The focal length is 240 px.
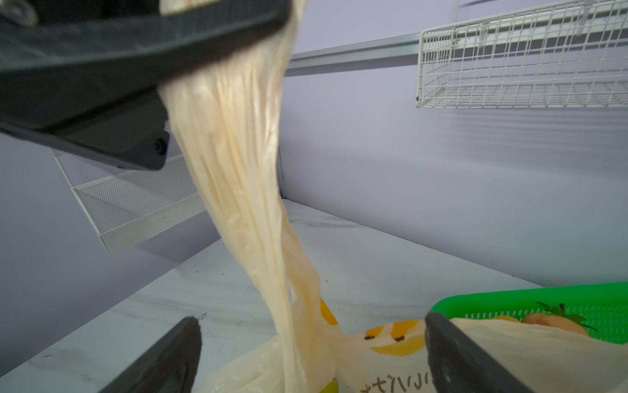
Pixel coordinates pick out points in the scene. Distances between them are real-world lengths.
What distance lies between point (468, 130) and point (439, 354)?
0.446 meters

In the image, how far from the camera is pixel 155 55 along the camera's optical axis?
0.179 feet

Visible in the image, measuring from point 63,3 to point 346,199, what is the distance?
626 mm

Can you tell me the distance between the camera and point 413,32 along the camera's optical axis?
41.3 cm

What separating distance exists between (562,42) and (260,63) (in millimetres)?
452

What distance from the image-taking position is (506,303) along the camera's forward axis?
301mm

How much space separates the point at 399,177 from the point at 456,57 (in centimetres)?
23.5

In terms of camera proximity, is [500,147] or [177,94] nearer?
[177,94]

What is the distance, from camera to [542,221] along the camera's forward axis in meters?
0.411

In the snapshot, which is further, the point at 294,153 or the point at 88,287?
the point at 294,153

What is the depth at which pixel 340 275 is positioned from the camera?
490mm

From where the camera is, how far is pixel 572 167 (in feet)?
1.193

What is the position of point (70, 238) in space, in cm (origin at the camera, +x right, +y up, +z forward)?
(-46.4, -7.4, 43.9)

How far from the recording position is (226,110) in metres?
0.063

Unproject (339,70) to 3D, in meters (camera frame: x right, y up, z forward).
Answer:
(0.058, 0.271, 0.537)

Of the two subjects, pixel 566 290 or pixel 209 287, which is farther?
pixel 209 287

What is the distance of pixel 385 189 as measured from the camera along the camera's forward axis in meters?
0.576

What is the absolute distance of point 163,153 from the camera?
114 millimetres

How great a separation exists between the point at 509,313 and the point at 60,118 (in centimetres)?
42.2

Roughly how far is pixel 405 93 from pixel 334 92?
6.64 inches

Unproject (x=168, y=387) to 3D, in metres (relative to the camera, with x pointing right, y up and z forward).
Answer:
(-0.048, -0.059, 0.078)

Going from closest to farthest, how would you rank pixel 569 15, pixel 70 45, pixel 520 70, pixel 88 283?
1. pixel 70 45
2. pixel 569 15
3. pixel 520 70
4. pixel 88 283

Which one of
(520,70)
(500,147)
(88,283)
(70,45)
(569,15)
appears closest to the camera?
(70,45)
